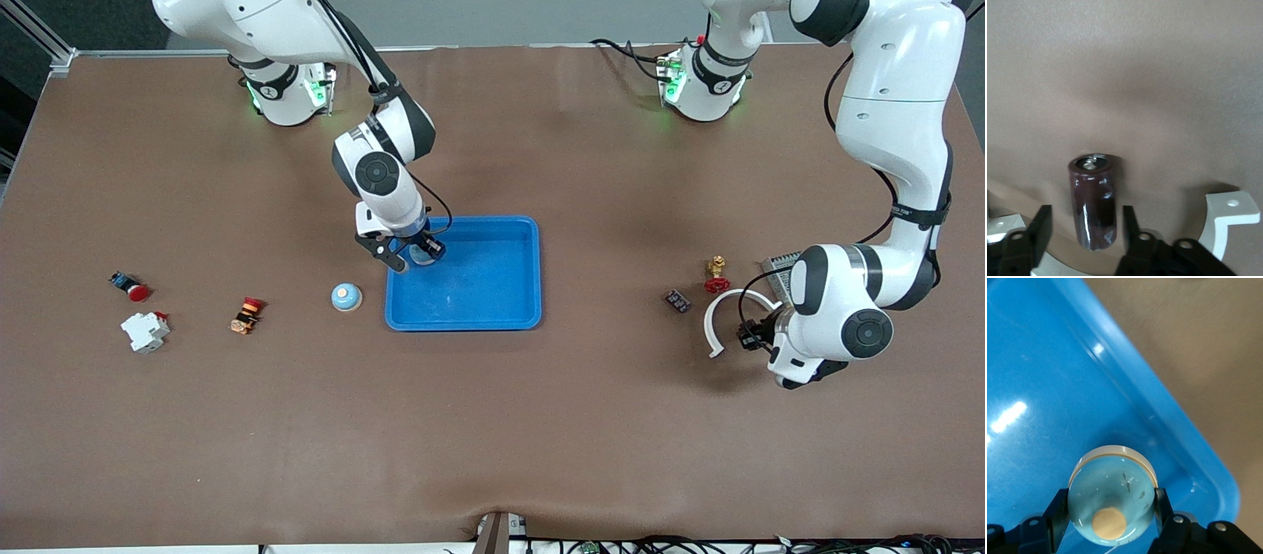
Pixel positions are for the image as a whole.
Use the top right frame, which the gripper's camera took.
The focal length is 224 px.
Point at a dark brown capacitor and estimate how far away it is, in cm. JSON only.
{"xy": [1093, 198], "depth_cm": 13.7}
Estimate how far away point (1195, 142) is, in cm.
14.4
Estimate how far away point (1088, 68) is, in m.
0.138
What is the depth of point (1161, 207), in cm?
16.6
